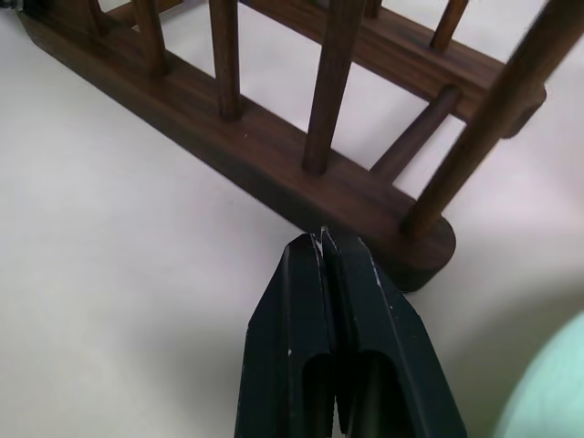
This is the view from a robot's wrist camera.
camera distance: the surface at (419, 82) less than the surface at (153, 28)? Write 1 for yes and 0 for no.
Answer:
0
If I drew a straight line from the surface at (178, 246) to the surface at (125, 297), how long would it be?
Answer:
2.3 cm
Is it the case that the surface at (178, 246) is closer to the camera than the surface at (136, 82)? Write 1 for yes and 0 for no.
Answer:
1
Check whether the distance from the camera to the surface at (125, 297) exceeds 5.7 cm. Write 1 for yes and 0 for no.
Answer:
1
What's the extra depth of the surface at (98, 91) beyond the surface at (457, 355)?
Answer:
5.3 cm
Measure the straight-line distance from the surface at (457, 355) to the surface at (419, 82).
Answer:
13.1 cm
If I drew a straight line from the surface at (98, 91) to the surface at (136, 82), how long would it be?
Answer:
2.8 cm
